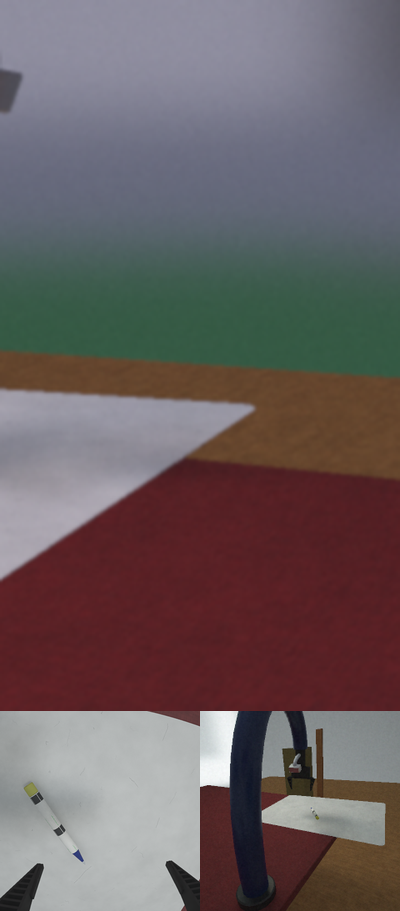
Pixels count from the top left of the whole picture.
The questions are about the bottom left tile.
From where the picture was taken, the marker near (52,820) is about 9 inches away.
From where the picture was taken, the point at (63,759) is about 9 inches away.
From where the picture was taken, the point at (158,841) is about 11 inches away.
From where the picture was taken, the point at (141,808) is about 10 inches away.
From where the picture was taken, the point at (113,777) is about 9 inches away.
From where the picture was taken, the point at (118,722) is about 8 inches away.
